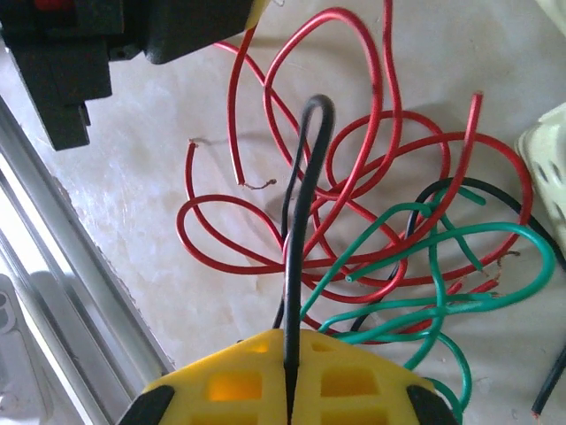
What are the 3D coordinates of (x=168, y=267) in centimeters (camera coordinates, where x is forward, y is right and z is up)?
(20.0, -6.6, -3.0)

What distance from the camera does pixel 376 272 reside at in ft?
0.526

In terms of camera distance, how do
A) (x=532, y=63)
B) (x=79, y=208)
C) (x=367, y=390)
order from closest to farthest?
(x=367, y=390) → (x=532, y=63) → (x=79, y=208)

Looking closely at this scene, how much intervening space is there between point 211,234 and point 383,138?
0.094 metres

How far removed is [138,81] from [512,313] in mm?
217

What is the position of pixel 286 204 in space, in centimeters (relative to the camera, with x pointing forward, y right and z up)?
(17.1, 0.2, 0.6)

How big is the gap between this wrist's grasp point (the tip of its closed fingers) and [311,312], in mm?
82

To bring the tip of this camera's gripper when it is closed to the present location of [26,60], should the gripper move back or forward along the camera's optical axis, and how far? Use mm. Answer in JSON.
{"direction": "back", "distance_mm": 23}

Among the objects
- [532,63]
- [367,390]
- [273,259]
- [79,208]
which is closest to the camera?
[367,390]

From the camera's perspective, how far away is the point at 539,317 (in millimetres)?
140

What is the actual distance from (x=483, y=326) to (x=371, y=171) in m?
0.082

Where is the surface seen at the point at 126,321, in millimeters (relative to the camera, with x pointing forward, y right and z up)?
(219, -99, -67)

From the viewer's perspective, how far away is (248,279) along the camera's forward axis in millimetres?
183

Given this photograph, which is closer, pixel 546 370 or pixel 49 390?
pixel 546 370

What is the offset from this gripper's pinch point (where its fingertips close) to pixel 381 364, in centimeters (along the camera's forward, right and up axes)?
(-2.2, 2.0, 0.5)

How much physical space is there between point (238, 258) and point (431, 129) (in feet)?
0.363

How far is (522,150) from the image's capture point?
0.129 m

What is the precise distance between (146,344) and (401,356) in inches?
5.98

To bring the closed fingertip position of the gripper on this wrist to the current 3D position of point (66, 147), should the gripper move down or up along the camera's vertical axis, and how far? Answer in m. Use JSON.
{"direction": "up", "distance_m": 0.055}

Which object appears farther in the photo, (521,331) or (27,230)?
(27,230)

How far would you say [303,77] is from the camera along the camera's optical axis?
0.533 ft

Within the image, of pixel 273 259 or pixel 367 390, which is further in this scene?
pixel 273 259

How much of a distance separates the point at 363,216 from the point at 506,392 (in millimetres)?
96

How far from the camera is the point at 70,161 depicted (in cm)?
21.7

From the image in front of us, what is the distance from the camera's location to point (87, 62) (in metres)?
0.077

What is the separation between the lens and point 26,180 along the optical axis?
235mm

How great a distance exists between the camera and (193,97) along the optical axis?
18.3cm
